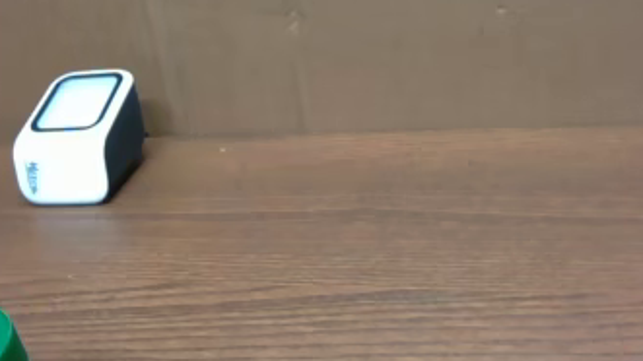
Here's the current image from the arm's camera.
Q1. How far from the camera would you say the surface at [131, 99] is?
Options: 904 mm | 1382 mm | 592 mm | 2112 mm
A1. 592 mm

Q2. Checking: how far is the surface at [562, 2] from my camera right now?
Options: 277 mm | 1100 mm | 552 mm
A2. 552 mm

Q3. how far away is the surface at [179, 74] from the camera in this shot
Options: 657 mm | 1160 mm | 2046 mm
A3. 657 mm

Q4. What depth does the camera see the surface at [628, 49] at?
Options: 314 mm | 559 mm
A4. 559 mm

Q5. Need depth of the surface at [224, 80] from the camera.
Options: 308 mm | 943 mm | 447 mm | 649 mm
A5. 649 mm

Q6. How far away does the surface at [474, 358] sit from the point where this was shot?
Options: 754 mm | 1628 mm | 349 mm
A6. 349 mm

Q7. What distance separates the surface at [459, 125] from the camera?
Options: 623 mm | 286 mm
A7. 623 mm

